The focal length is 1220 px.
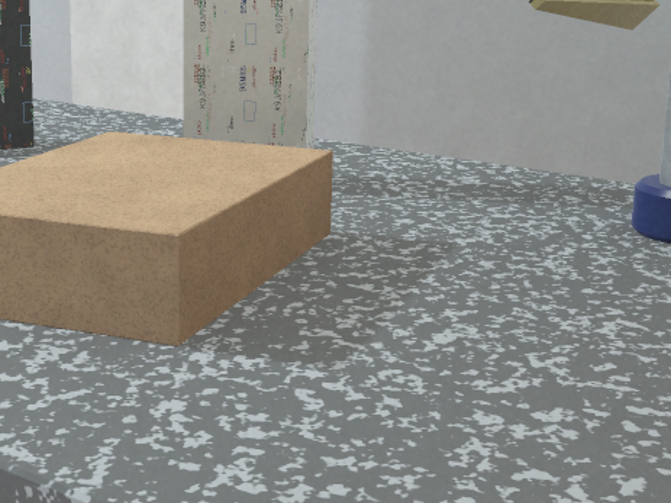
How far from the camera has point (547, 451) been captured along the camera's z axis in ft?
1.609

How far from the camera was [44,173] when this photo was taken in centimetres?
70.0

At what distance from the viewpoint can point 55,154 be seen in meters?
0.755

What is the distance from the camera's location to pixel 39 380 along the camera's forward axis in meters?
0.542

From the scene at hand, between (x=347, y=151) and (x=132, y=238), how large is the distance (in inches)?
20.82

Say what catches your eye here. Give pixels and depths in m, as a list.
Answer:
- box (249, 58): 0.909 m

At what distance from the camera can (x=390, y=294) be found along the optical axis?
2.242 feet

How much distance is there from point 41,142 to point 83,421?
0.640 metres

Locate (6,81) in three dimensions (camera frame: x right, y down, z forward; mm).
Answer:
(-288, -148, 1047)

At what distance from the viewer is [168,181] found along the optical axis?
68.7 cm

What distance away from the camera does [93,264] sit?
1.949 ft

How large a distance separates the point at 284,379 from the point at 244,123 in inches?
15.83

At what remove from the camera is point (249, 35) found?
0.905 m

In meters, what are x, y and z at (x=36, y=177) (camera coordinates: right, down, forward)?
(-0.171, -0.042, 0.688)
